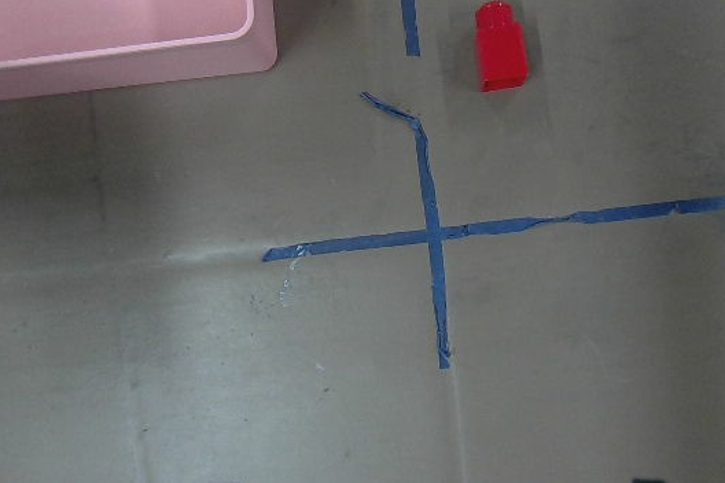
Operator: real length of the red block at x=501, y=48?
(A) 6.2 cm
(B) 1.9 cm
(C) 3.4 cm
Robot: (A) 6.2 cm
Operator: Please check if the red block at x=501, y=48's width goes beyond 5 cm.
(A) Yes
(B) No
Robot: (B) No
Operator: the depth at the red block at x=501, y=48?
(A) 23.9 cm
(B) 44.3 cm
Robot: (B) 44.3 cm
